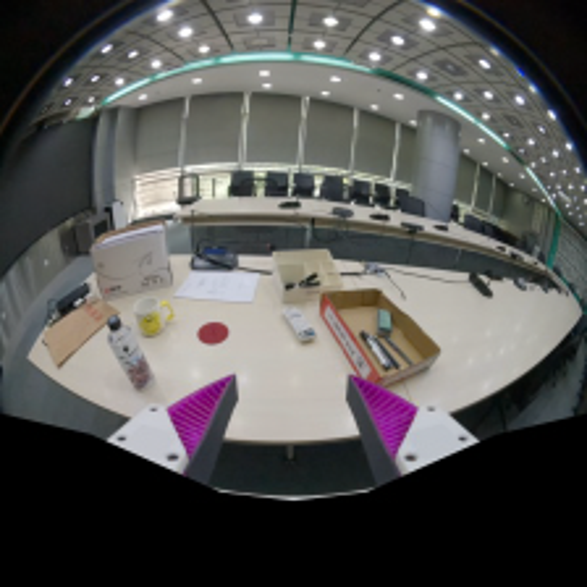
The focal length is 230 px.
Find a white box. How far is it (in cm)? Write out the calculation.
Location: (289, 265)
Edge pixels: (277, 279), (334, 267)
Apparent size = sqrt((334 - 277)**2 + (279 - 267)**2) = 58 px
Physical size ~ 21.4 cm
Depth = focal length * physical size / apparent size = 230 * 21.4 / 58 = 84.9 cm
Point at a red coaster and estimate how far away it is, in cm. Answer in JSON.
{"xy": [213, 334], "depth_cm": 60.7}
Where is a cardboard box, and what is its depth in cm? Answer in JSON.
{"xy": [344, 331], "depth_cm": 58.5}
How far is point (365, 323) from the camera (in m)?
0.701
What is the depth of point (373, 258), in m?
3.498
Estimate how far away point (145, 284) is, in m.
0.734
